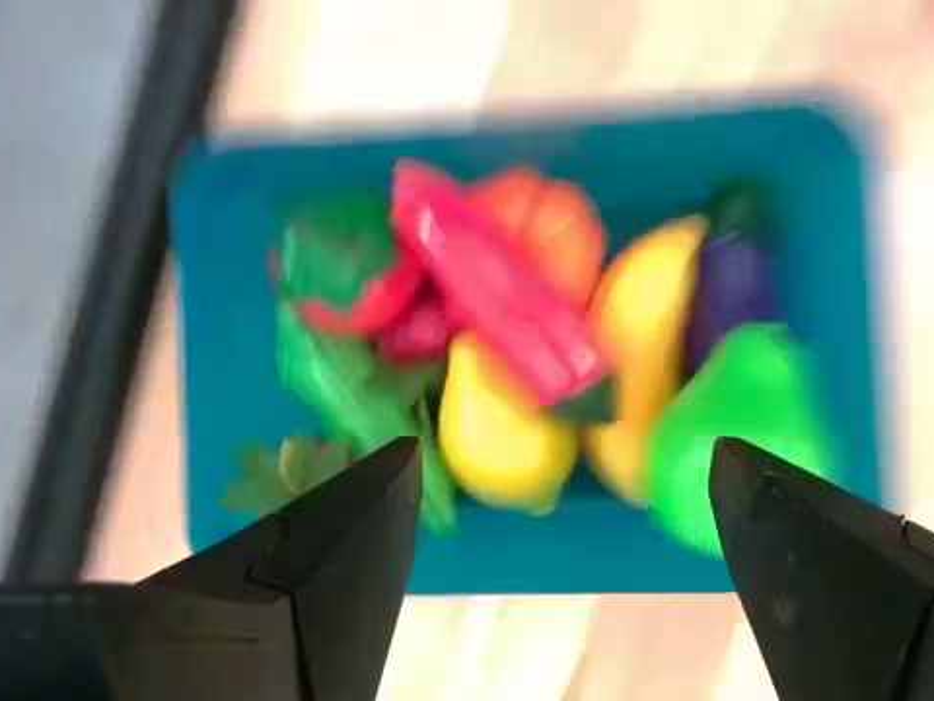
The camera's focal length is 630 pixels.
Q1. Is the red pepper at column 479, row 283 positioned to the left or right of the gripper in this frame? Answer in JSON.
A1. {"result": "left"}

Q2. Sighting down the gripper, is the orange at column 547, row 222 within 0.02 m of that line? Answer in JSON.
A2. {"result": false}

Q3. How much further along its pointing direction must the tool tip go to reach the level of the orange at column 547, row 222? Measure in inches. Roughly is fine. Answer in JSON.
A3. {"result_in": 3}

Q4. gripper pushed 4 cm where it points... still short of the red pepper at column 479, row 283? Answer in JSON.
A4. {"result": true}

